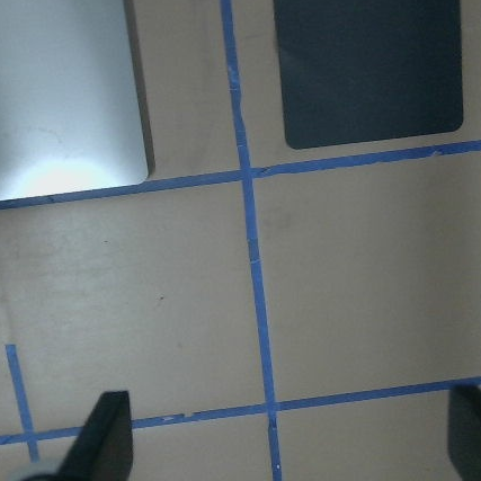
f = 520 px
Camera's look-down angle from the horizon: 75 degrees
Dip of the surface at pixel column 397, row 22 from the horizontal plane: 1 degree
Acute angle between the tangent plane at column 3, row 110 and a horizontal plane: 1 degree
